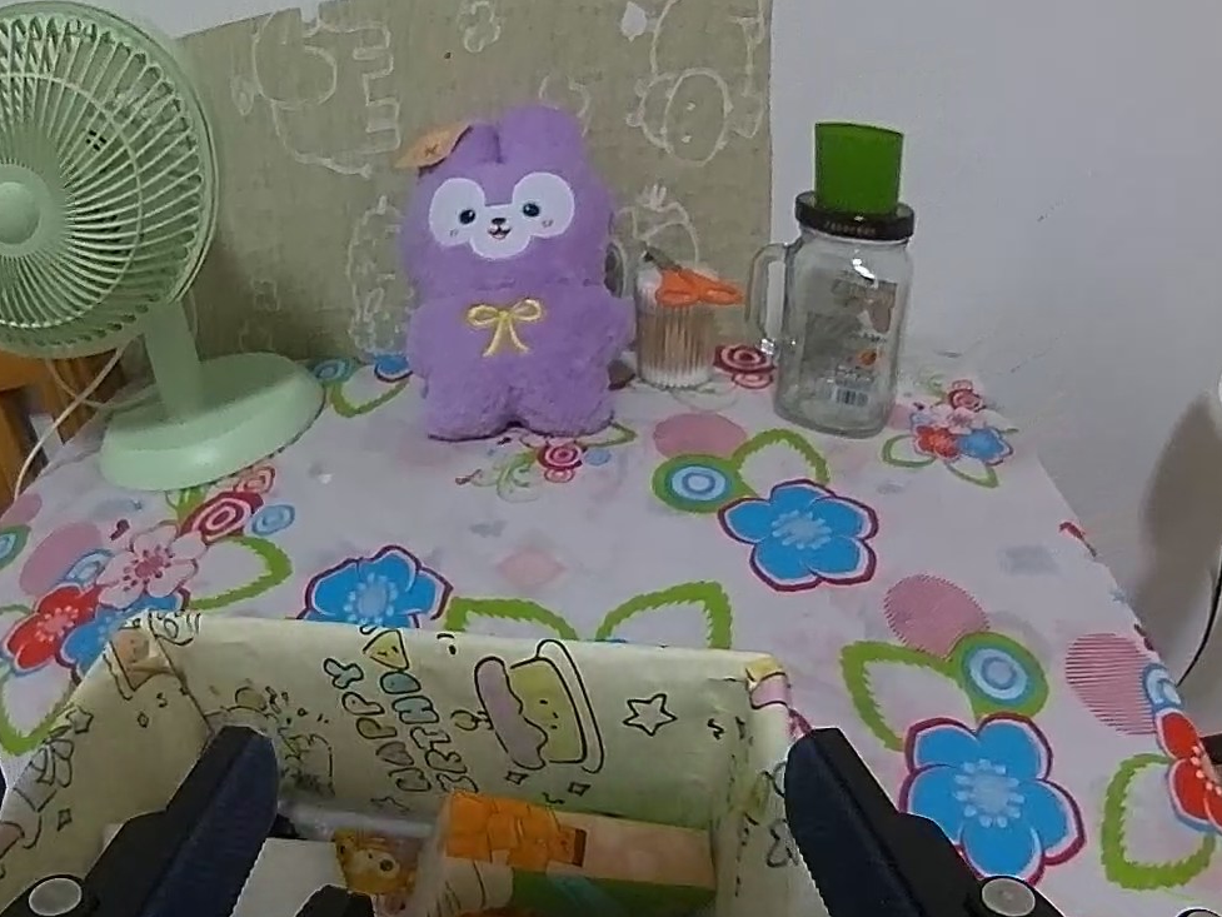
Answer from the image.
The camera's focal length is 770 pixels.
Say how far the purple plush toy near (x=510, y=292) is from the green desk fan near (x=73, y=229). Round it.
26 centimeters

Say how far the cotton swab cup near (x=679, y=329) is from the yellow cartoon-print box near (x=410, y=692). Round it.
36 centimeters

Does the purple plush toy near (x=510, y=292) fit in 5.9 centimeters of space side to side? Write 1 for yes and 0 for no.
0

